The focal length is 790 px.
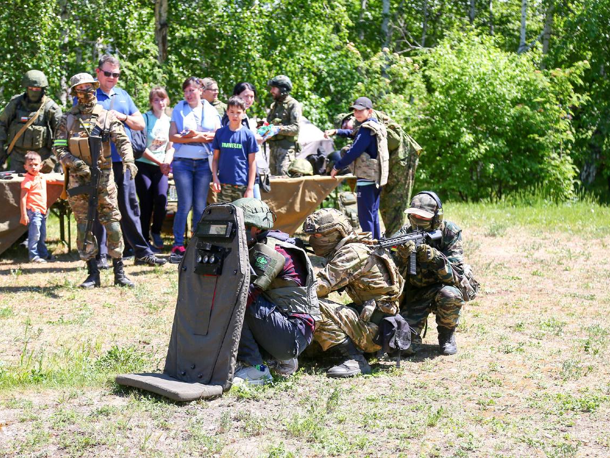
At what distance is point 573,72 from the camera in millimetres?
17587

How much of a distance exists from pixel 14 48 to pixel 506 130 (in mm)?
9929

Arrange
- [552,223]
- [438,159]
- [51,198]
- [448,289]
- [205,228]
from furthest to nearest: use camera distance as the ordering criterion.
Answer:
1. [438,159]
2. [552,223]
3. [51,198]
4. [448,289]
5. [205,228]

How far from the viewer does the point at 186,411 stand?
4744mm

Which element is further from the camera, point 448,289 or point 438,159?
point 438,159

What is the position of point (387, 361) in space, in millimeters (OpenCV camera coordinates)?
(634, 1019, 6119)

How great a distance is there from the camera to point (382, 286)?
5806 mm

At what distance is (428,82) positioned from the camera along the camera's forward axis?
2125 cm

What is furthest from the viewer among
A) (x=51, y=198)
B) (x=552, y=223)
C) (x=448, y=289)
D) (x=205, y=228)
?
(x=552, y=223)

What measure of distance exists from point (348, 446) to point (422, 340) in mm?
2619

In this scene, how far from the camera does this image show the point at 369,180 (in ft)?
30.0

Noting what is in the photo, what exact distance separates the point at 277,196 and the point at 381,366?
462 cm

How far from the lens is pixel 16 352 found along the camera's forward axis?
6070 millimetres

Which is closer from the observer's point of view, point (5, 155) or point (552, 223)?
point (5, 155)

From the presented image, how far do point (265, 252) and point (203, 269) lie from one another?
1.41 feet

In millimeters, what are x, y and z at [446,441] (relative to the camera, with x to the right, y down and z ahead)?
(796, 1198, 4472)

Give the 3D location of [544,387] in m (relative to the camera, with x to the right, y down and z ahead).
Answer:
(1.67, 1.10, 5.52)

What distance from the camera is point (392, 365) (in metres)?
5.98

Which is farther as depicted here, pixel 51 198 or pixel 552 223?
pixel 552 223

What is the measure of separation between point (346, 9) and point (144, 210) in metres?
18.2

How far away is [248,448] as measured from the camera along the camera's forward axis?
4.30m

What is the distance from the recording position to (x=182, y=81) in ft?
55.0

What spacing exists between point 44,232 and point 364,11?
19.4 metres
